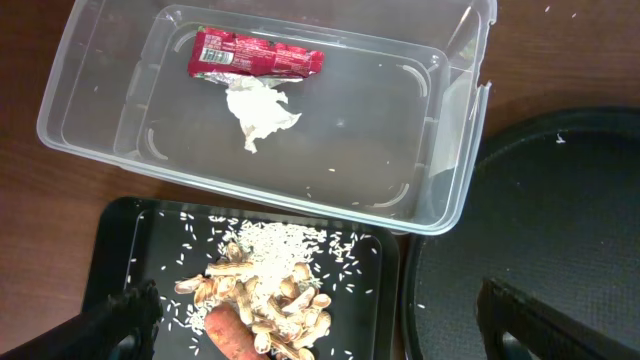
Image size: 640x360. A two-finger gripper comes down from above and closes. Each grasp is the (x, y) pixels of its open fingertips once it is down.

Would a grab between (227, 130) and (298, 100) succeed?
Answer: Yes

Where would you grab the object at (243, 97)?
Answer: [[246, 68], [274, 145]]

